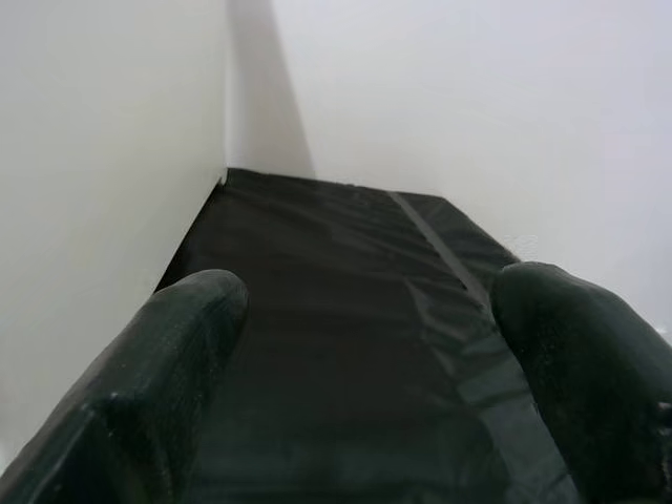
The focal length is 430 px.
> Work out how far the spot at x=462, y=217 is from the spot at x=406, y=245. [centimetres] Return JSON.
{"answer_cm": 21.2}
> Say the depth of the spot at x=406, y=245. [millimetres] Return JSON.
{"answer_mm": 538}
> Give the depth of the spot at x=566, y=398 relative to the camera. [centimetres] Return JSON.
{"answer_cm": 7.4}
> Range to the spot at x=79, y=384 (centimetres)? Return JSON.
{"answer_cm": 6.0}
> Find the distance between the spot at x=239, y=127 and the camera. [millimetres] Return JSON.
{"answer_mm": 656}
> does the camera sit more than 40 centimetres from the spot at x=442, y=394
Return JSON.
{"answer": false}
